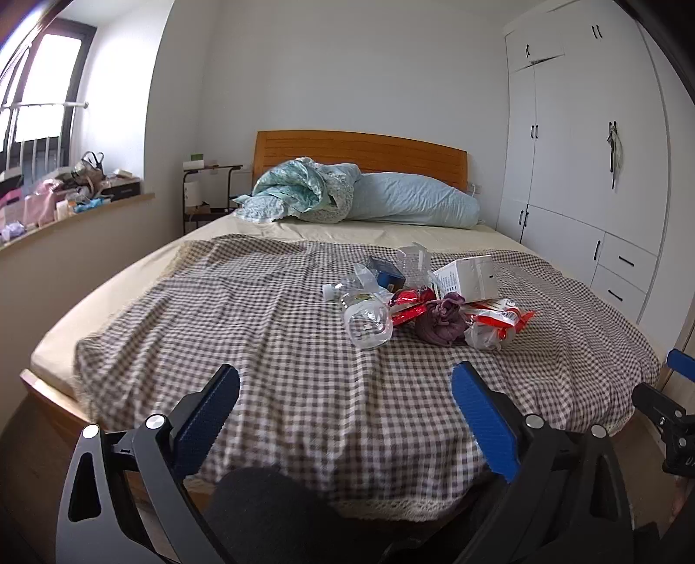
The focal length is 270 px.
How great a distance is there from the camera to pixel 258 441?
0.24 metres

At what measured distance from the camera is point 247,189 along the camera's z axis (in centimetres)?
187.3

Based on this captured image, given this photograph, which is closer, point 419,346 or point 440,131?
point 419,346

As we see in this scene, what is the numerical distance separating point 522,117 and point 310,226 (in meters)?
2.12

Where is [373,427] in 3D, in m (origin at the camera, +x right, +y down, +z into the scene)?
(0.033, 0.147, 0.262)

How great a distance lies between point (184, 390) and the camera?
0.27 meters

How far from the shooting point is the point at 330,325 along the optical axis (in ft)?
1.40

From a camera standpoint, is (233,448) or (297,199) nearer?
(233,448)

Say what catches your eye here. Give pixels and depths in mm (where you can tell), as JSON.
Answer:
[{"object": "rumpled light green quilt", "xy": [300, 191], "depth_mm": 1218}, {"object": "brown-and-white checked cloth", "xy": [269, 330], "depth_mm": 401}, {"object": "wooden-framed bed", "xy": [48, 393]}, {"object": "pale blue pillow", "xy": [413, 198], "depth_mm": 1393}, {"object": "small blue box", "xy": [387, 271], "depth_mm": 550}, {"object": "white cardboard box", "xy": [471, 278], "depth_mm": 391}]

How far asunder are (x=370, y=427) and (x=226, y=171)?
191.8cm

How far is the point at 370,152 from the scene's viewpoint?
1869 mm

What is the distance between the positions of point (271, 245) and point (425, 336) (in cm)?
55.6

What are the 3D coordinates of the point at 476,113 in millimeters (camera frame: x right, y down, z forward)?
(1181, -1580, 1769)

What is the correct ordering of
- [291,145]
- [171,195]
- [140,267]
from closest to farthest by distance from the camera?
[140,267], [171,195], [291,145]

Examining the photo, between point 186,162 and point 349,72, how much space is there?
1.46m

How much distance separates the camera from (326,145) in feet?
6.04

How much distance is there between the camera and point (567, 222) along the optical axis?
4.226ft

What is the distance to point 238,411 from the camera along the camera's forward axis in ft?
0.86
